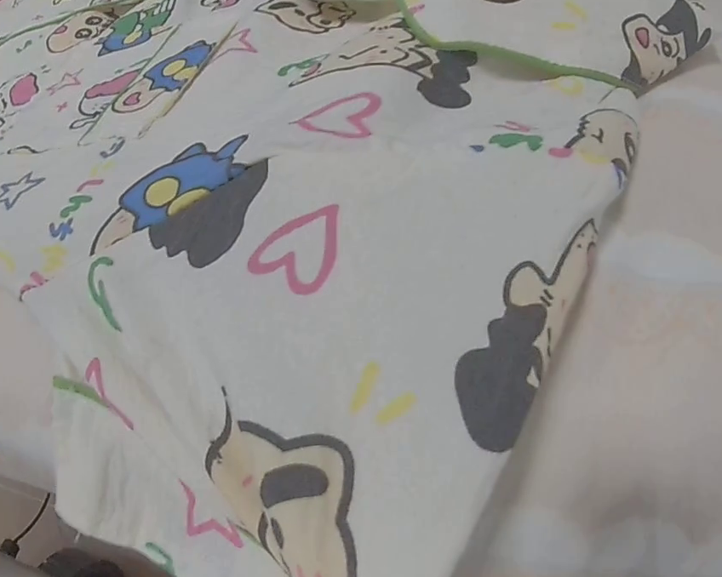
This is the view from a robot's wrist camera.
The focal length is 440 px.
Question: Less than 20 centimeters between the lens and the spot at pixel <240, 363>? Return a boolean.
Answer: true

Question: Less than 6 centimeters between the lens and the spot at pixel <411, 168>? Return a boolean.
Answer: false

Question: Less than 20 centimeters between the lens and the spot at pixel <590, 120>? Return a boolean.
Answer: true

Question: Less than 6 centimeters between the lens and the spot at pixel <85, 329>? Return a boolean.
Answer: false

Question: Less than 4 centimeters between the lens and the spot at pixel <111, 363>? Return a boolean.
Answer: false

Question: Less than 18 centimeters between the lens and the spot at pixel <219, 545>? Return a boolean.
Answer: true

